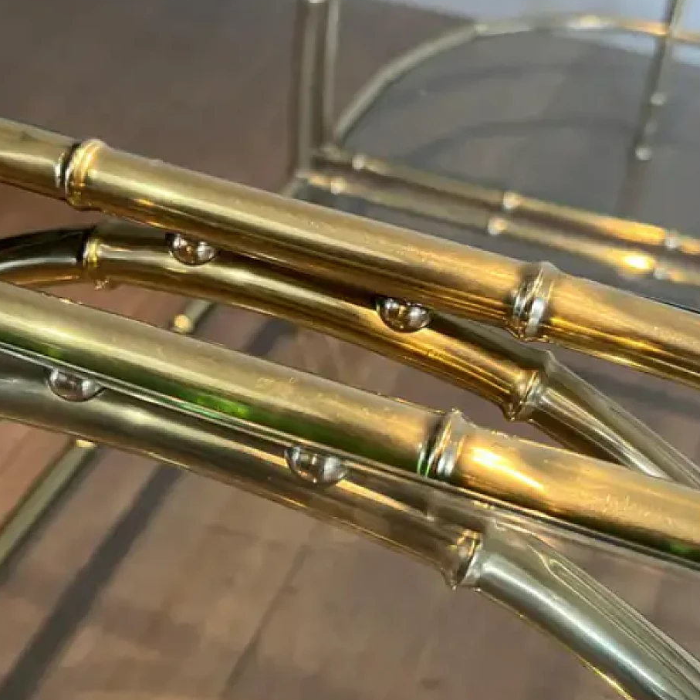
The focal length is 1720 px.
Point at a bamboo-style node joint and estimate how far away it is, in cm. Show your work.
Pixel: (532, 300)
Endpoints: (520, 338), (543, 262)
Span in the image = √((543 − 520)² + (338 − 262)²) = 79 px
Real span ≈ 2.1 cm
Distance = focal length × real span / span in the image = 1720 × 2.1 / 79 = 45.7 cm
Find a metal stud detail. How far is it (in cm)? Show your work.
Pixel: (315, 466)
Endpoints: (285, 456), (345, 476)
Span in the image = √((345 − 285)² + (476 − 456)²) = 63 px
Real span ≈ 1.7 cm
Distance = focal length × real span / span in the image = 1720 × 1.7 / 63 = 46.4 cm
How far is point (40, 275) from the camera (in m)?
0.561
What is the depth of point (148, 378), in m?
0.437
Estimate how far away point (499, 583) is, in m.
0.482
